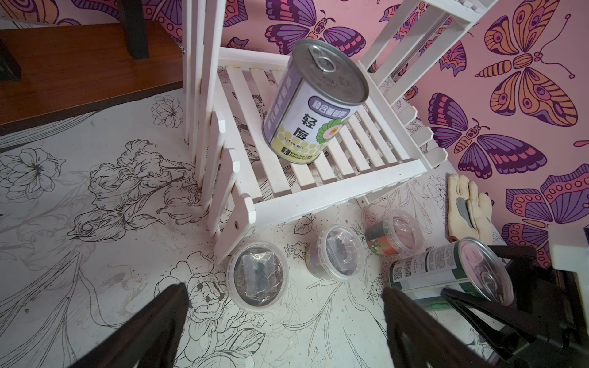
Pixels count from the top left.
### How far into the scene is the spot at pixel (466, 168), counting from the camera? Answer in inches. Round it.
It's about 25 in away.

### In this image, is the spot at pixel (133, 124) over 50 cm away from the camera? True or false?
false

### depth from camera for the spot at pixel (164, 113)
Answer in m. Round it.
Close to 0.34 m.

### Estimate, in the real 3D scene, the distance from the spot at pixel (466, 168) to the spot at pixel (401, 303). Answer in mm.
~775 mm

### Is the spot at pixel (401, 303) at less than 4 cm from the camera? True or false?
false

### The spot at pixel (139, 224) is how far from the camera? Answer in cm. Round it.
It's roughly 26 cm from the lens.

